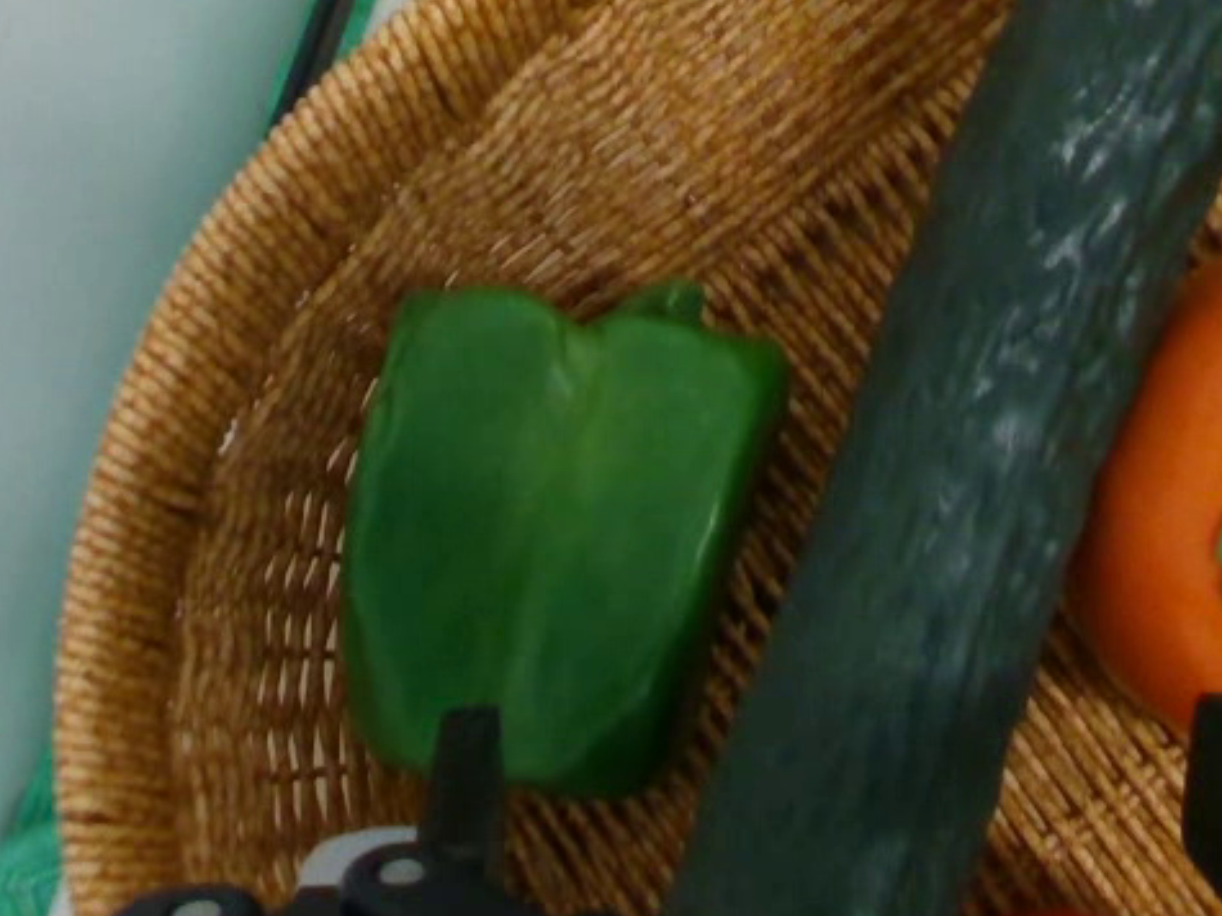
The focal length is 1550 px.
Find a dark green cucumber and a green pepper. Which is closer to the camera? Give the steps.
Dark green cucumber: at (847, 806), depth ≈ 19.6 cm
Green pepper: at (554, 482), depth ≈ 22.3 cm
Depths: 19.6 < 22.3
Answer: dark green cucumber
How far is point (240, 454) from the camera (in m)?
0.245
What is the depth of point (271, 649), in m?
0.265
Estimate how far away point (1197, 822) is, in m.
0.180
